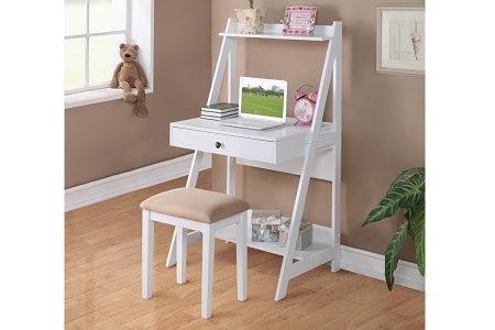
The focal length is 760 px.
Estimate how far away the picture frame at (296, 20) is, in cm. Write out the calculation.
Edge pixels: (281, 20), (315, 20)
Physical size: about 16.2 cm
Size in pixels = 315 - 281 = 34 px
Distance from the camera = focal length * physical size / size in pixels = 760 * 16.2 / 34 = 362.1 cm
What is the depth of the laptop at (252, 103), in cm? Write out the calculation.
Edge pixels: (221, 121), (285, 121)
Physical size: about 31.1 cm
Size in pixels = 285 - 221 = 64 px
Distance from the camera = focal length * physical size / size in pixels = 760 * 31.1 / 64 = 369.3 cm
